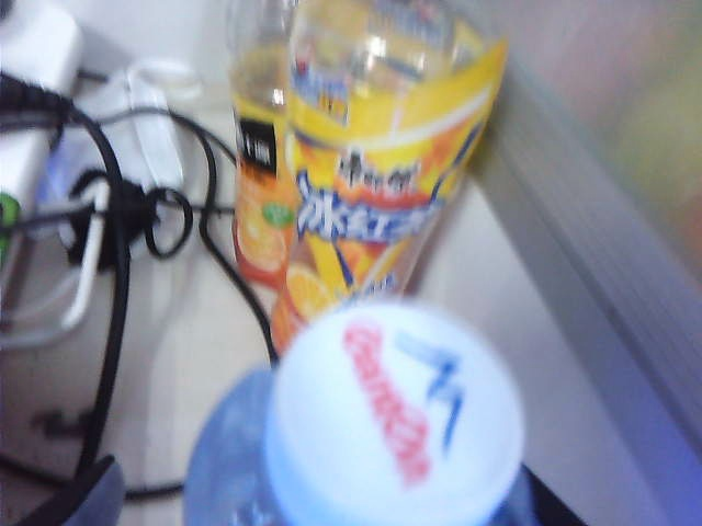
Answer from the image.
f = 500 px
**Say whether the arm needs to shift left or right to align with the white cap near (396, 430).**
Right.

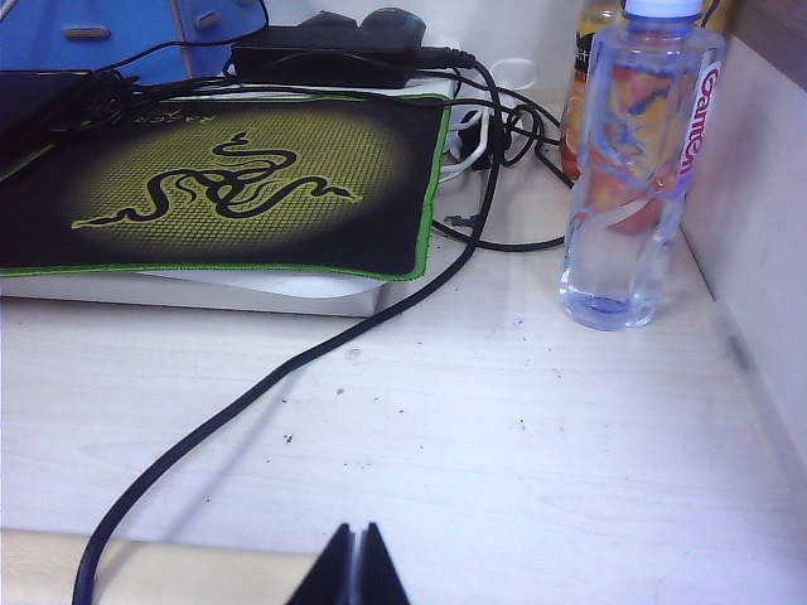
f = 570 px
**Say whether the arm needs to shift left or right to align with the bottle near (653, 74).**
Right.

